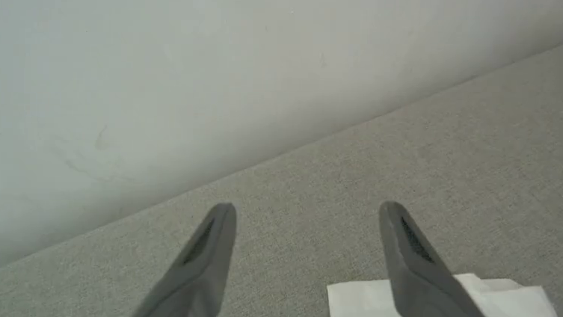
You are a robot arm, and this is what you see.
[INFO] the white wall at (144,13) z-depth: 11 in
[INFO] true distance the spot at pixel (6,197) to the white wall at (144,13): 9 in
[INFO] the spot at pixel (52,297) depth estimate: 11 in
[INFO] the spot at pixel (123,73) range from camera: 13 in
